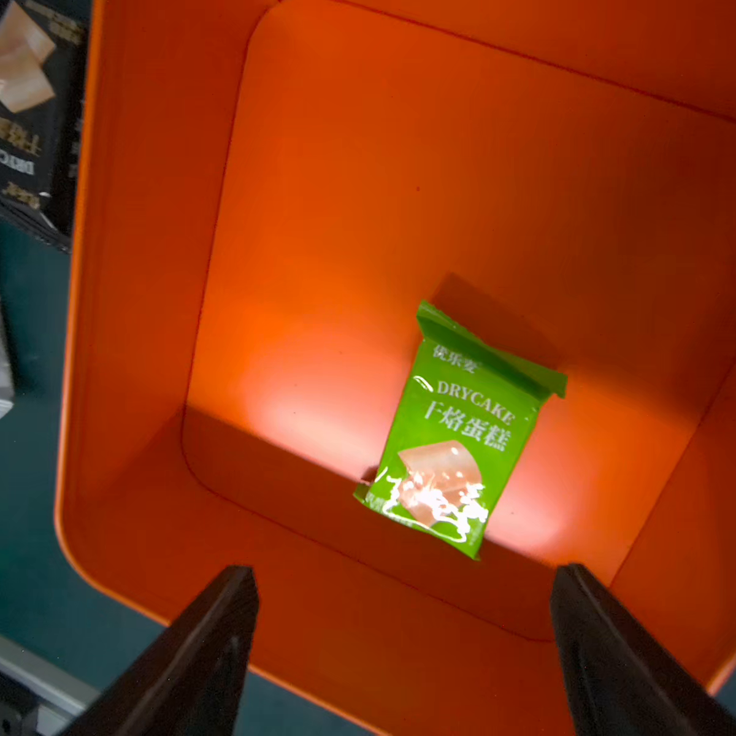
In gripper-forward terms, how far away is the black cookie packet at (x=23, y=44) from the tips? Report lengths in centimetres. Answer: 11.5 cm along the approach axis.
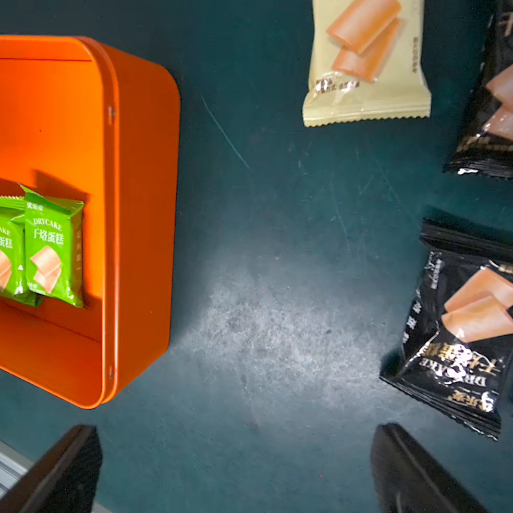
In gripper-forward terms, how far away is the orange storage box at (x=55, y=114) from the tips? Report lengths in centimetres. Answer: 19.9 cm along the approach axis.
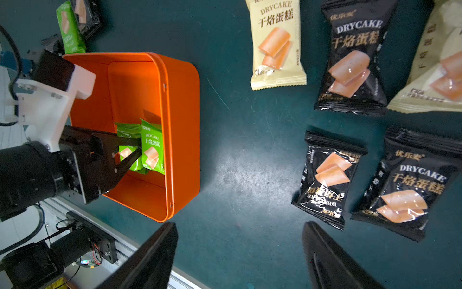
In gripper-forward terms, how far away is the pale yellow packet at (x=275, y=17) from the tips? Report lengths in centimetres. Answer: 11.8 cm along the approach axis.
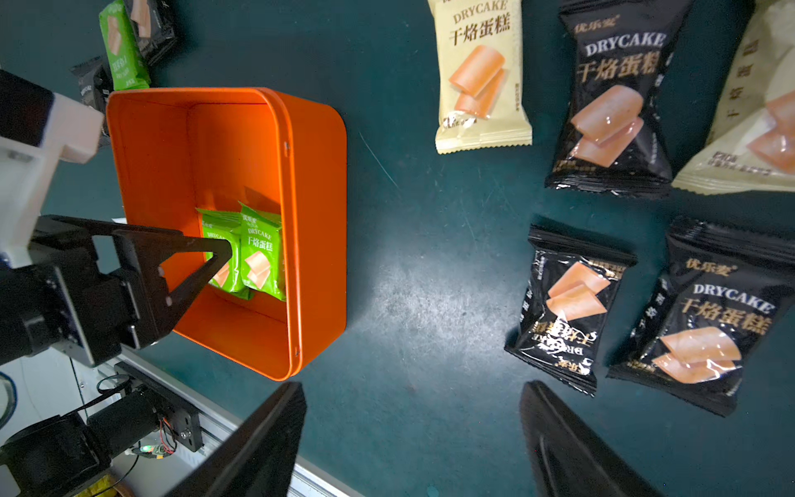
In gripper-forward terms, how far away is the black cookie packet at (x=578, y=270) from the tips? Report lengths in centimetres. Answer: 6.8 cm along the approach axis.
